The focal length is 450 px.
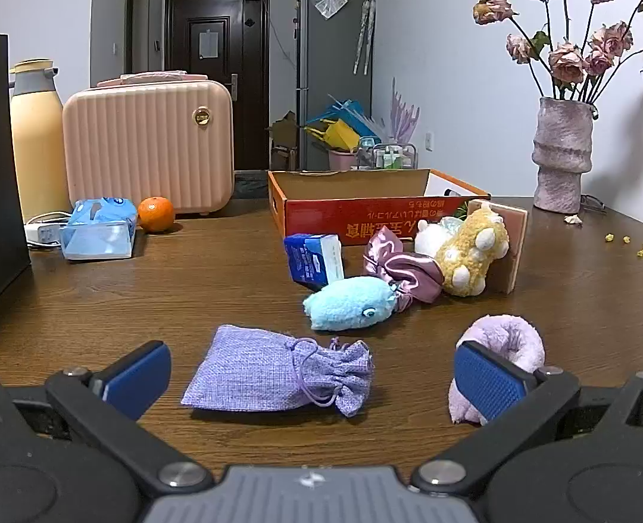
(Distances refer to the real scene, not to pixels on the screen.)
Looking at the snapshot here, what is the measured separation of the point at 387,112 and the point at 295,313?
2695 mm

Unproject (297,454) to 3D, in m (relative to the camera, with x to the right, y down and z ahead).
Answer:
(-0.015, 0.129, 0.278)

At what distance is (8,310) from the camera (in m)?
0.423

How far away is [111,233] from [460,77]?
166.4 cm

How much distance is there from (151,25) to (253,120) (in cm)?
161.8

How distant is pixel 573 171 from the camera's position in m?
0.808

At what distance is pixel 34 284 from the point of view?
1.608 ft

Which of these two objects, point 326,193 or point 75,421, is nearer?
point 75,421

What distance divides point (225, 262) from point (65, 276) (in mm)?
221

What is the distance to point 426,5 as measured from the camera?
78.70 inches

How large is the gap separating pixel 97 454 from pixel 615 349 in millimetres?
468

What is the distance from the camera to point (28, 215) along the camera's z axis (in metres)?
0.712

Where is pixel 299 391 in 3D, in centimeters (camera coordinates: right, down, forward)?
(-1.5, 9.0, 29.8)

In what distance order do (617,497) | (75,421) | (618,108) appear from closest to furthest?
1. (617,497)
2. (75,421)
3. (618,108)

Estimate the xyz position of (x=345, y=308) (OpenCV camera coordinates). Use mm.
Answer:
(22, 44, 410)

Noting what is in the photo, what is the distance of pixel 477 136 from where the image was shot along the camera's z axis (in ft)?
5.444

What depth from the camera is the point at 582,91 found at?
0.744m

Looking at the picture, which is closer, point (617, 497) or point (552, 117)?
point (617, 497)

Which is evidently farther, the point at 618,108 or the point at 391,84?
the point at 391,84

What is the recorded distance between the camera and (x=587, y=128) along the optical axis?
778mm

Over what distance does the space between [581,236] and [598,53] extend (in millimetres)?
349

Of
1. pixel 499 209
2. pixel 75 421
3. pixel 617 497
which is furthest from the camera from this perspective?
pixel 499 209

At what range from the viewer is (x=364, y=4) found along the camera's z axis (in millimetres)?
2956
